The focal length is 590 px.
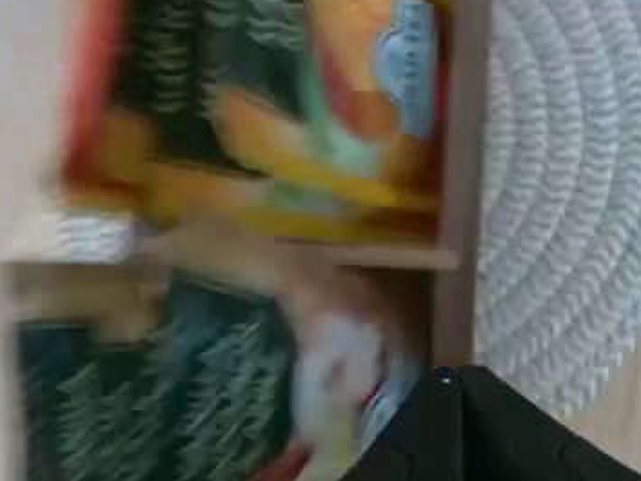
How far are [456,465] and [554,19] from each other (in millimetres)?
147

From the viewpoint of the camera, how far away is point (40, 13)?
8.55 inches

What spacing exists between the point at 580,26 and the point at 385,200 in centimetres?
9.3

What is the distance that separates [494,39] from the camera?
0.172 meters

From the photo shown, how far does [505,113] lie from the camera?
0.553 ft

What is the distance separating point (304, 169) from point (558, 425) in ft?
0.225

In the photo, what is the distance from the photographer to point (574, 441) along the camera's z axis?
0.225ft

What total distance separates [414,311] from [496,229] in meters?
0.060

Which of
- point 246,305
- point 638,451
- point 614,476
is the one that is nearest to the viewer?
point 614,476

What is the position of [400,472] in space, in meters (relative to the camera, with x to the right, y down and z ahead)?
(0.009, 0.026, 0.064)

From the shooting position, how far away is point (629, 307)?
15.8 cm

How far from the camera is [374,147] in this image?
0.401ft

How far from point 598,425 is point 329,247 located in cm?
10.2

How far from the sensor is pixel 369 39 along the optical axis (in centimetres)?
12.2

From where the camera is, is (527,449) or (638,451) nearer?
(527,449)

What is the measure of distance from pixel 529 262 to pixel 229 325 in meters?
0.093

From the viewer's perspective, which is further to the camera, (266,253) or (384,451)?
(266,253)

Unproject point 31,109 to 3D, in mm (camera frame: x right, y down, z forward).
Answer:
(-96, -44, 215)

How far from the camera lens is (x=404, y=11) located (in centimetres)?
12.5

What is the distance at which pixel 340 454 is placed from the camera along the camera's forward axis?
11.4cm

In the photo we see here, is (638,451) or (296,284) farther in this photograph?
(638,451)

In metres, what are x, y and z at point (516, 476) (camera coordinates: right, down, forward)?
(0.022, 0.027, 0.063)

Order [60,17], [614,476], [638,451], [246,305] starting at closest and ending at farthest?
[614,476]
[246,305]
[638,451]
[60,17]
